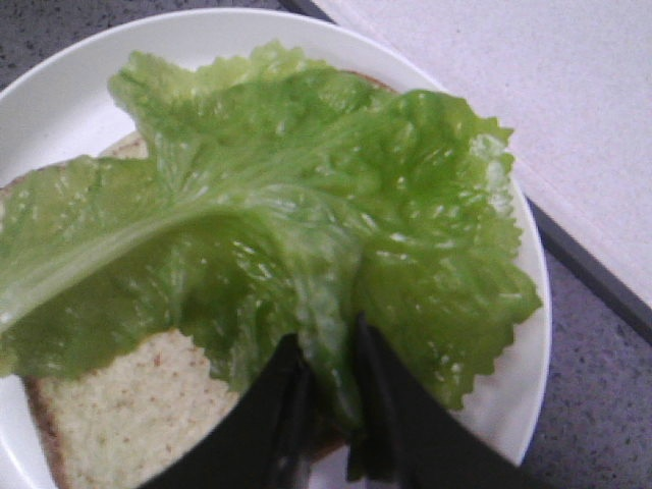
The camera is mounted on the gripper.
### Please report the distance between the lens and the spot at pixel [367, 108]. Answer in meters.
0.146m

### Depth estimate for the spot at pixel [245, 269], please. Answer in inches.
5.1in

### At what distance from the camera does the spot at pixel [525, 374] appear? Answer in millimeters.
141mm

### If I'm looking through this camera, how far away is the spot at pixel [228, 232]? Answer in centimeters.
12.9cm

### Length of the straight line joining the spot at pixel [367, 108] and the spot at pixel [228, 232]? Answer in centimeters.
5.5cm

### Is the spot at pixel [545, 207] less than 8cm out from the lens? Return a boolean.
False

